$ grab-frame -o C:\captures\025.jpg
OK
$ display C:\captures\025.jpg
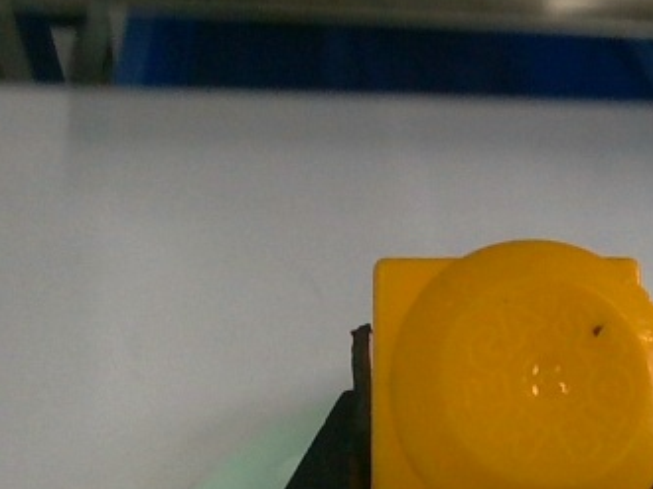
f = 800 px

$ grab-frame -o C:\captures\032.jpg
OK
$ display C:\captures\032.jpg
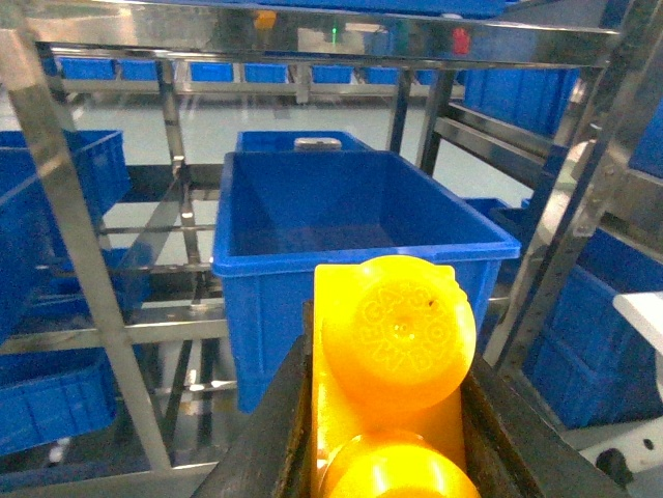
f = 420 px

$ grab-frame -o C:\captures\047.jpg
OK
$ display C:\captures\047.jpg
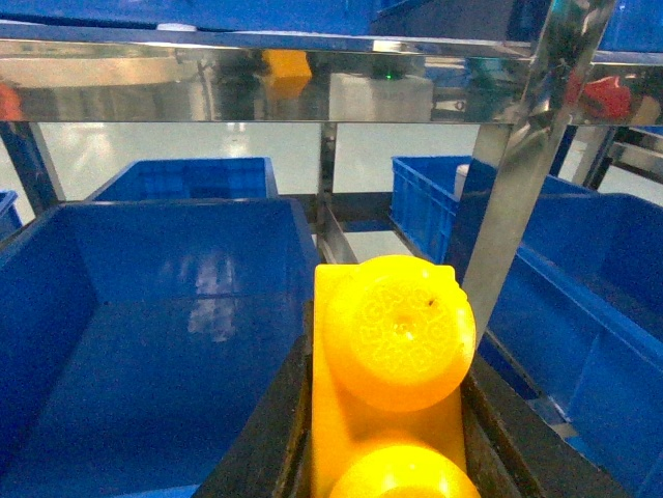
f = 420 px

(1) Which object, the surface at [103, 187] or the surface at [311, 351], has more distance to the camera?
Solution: The surface at [103, 187]
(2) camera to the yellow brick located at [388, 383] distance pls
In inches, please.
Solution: About 2.7 inches
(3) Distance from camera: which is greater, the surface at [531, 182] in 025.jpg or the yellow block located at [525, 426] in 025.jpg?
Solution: The surface at [531, 182] in 025.jpg
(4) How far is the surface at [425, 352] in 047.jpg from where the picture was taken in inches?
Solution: About 2.8 inches
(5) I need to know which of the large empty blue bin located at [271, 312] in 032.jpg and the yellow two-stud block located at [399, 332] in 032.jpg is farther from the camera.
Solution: The large empty blue bin
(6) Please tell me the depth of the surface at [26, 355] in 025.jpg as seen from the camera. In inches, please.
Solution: About 12.4 inches
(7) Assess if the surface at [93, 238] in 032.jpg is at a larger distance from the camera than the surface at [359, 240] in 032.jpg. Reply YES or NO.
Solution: NO
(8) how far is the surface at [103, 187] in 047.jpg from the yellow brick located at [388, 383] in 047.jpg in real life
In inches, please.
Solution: About 34.3 inches
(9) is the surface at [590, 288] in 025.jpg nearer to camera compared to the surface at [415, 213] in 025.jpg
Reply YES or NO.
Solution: YES
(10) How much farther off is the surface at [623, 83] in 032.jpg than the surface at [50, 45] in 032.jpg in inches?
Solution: About 6.0 inches
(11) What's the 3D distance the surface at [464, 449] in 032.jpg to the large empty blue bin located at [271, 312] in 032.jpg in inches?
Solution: About 16.1 inches
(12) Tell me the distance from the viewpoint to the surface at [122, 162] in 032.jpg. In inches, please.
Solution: About 46.2 inches
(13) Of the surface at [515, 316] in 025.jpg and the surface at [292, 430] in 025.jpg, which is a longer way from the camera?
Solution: The surface at [292, 430] in 025.jpg
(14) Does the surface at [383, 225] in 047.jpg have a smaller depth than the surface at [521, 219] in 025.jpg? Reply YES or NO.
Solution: NO
